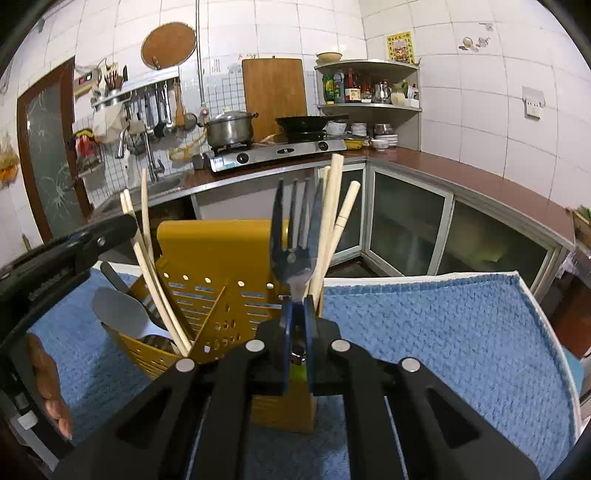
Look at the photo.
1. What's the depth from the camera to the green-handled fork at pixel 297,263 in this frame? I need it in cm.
11.8cm
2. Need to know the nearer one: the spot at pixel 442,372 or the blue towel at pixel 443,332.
the spot at pixel 442,372
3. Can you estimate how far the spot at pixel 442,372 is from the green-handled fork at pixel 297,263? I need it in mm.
218mm
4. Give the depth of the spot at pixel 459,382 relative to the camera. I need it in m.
0.164m
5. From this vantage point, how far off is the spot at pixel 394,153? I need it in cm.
126.5cm
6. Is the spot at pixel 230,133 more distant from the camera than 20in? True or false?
true
